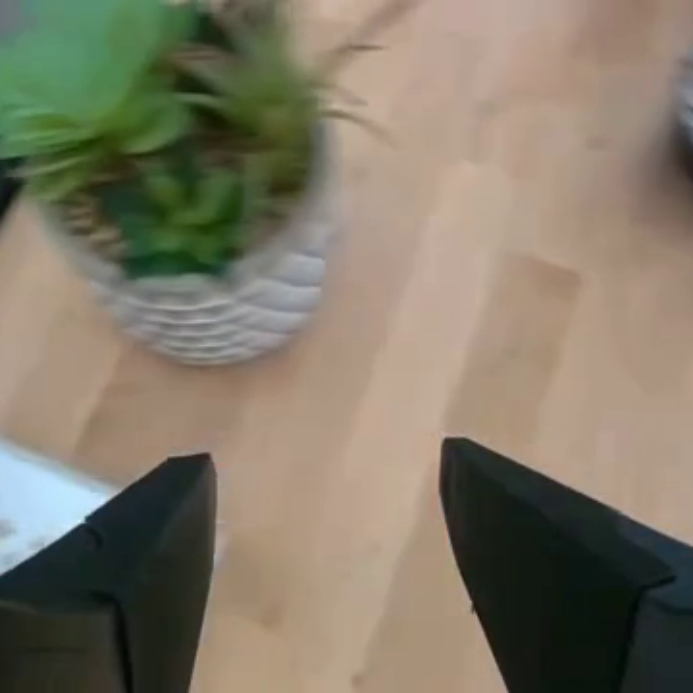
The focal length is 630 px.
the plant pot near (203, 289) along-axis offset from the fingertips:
0.14 metres
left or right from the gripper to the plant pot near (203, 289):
Left
